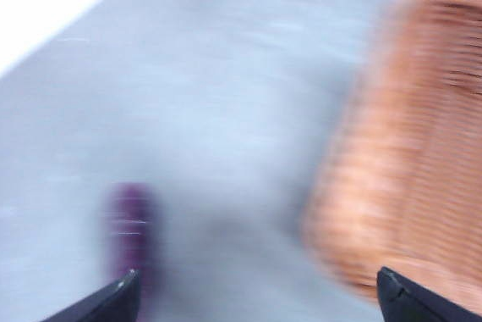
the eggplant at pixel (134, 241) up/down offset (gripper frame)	down by 8.6 centimeters
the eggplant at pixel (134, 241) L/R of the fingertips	left
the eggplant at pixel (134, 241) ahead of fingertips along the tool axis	20.7 centimeters
